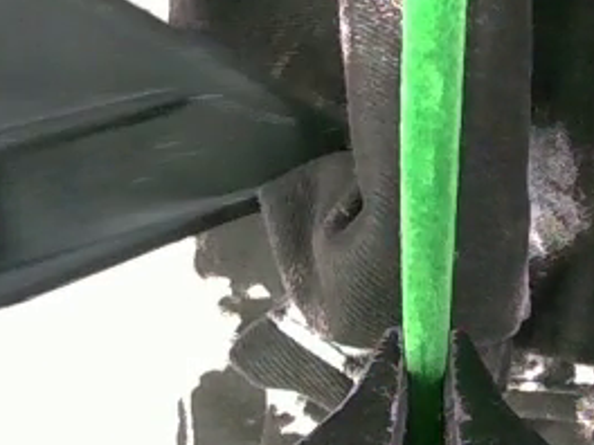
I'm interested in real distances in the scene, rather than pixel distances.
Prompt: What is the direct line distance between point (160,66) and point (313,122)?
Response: Roughly 3.0 centimeters.

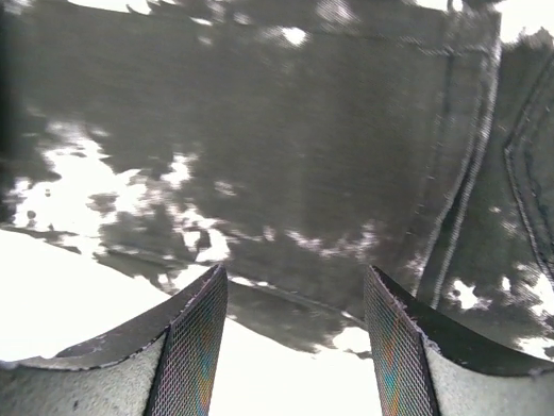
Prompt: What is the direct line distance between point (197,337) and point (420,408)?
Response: Roughly 5.6 centimeters.

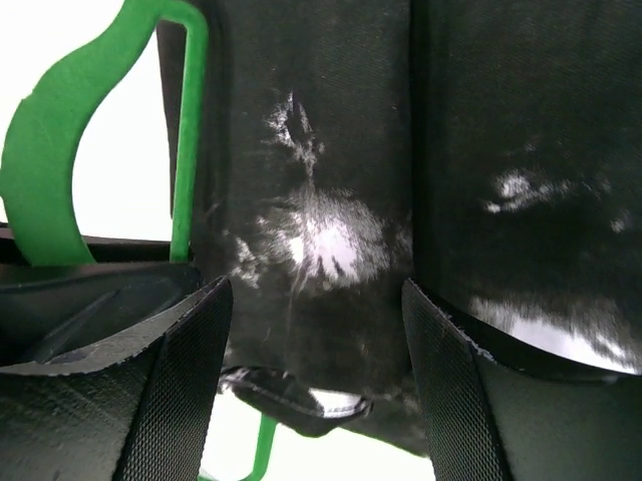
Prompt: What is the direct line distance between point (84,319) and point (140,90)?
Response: Roughly 17.6 centimeters.

